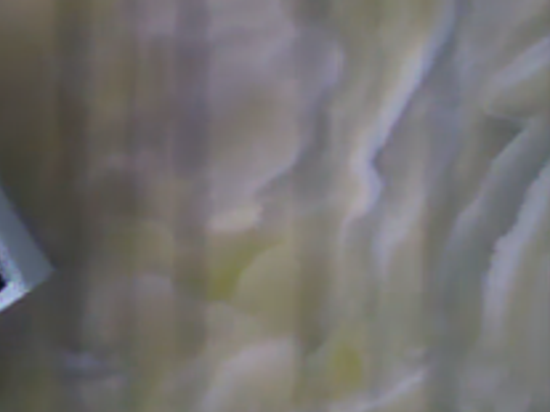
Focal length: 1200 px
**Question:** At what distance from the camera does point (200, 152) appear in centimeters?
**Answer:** 38.6 centimetres

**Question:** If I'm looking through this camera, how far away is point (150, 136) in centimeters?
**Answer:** 38.5 centimetres

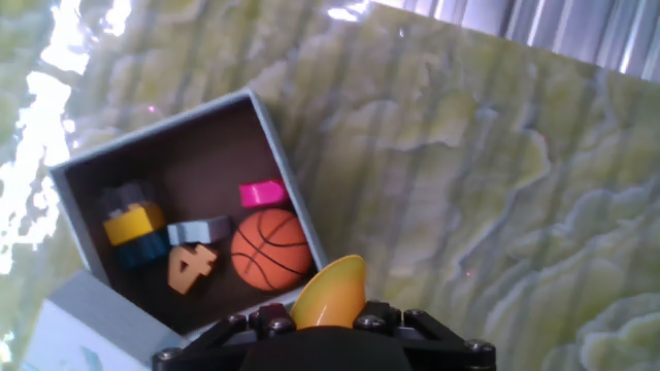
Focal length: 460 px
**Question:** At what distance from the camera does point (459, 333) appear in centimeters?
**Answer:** 38.8 centimetres

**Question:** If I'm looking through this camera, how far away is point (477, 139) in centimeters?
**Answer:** 38.1 centimetres

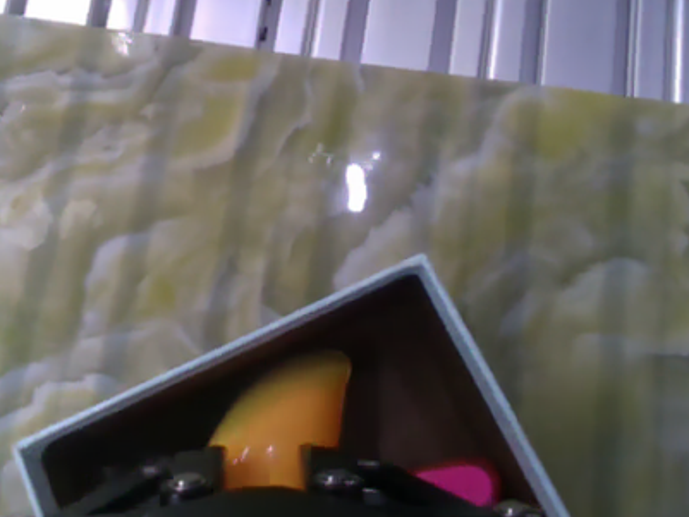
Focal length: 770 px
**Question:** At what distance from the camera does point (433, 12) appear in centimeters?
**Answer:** 35.4 centimetres

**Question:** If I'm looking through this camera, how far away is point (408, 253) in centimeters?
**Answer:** 32.5 centimetres

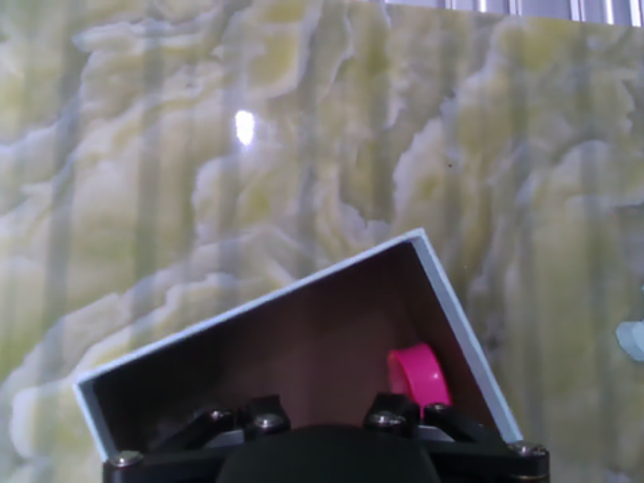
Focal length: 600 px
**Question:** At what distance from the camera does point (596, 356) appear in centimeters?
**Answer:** 32.0 centimetres

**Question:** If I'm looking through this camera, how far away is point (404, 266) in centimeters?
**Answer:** 28.8 centimetres

